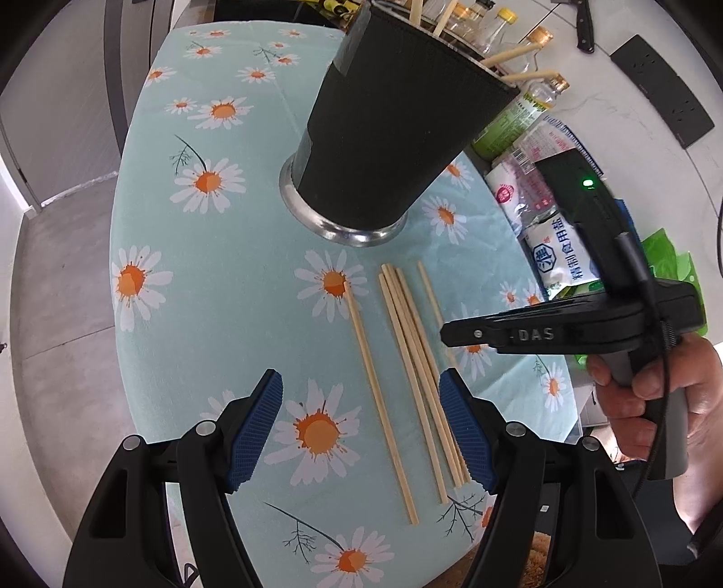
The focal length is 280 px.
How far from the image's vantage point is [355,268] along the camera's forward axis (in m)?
0.211

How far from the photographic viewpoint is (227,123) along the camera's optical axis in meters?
0.207

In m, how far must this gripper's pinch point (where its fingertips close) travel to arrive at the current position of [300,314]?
0.071

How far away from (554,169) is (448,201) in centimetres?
19.5

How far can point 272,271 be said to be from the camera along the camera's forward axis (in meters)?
0.183

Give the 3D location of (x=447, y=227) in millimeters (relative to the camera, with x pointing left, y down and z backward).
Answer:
(-87, -78, -274)

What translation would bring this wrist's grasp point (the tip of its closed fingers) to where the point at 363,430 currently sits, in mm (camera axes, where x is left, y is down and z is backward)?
(-1, 50, -42)

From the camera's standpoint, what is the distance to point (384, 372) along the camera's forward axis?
19.3 centimetres

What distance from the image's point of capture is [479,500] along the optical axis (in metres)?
0.186

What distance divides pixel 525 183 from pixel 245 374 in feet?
1.234

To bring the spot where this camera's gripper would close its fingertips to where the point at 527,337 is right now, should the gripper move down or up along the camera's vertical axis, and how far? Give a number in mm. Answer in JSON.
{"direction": "up", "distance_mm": 19}

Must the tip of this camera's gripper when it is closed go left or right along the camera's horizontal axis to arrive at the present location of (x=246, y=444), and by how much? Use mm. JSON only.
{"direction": "left", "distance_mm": 36}

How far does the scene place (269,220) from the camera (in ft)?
0.637

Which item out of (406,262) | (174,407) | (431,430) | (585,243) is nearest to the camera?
(585,243)

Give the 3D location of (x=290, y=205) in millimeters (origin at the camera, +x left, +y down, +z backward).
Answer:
(57, -76, -203)

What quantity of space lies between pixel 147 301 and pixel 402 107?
18.6cm

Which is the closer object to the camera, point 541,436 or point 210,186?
point 210,186

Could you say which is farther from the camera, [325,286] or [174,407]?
[325,286]

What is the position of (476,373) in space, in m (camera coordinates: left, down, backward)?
(-0.099, 0.063, -0.227)

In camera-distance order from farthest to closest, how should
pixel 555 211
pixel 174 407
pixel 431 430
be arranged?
pixel 555 211, pixel 431 430, pixel 174 407

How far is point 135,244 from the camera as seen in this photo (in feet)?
0.474

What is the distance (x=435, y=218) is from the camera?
0.269m

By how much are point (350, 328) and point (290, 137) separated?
0.191 metres

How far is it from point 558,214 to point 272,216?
34.5 cm

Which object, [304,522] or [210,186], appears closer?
[304,522]

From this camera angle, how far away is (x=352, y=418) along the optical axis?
0.173m

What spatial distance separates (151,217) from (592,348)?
27.5 centimetres
